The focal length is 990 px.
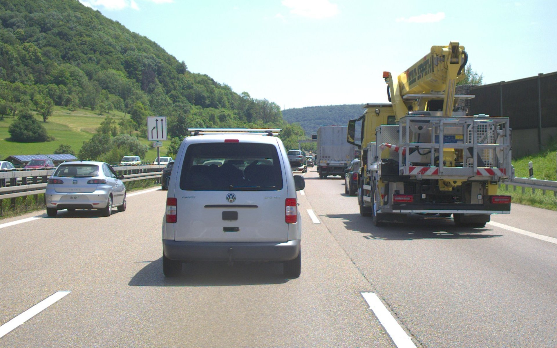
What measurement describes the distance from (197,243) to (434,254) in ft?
17.4

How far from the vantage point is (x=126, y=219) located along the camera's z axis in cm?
2393

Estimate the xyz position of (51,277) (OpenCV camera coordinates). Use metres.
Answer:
(-2.85, 1.34, 12.61)

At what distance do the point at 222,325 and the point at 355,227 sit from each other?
12.4 meters

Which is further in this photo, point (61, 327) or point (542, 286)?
point (542, 286)

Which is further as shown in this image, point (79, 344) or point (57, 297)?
point (57, 297)

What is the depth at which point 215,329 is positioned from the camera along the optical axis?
344 inches

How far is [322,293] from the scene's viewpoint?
437 inches

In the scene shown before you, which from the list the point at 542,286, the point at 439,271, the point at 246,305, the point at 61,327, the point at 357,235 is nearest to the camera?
the point at 61,327

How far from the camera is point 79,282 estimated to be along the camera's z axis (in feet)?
39.5

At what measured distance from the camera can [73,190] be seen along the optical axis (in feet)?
81.7

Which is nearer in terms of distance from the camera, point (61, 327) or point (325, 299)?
point (61, 327)

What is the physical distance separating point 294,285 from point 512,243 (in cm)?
711

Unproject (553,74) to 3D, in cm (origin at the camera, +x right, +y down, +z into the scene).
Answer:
(1444, -496, 5187)

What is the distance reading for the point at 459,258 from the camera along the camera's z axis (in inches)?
588

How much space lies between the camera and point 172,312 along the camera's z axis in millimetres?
9775

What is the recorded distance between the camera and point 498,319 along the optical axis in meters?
9.37

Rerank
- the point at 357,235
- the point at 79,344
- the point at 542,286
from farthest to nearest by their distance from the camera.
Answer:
the point at 357,235 > the point at 542,286 > the point at 79,344

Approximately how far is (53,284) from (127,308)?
2.25m

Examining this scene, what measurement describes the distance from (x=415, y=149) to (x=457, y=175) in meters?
1.26

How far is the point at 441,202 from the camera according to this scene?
20.2m

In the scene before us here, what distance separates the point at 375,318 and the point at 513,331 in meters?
1.33

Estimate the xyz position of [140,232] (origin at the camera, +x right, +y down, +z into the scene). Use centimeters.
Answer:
(-276, 124, 2009)
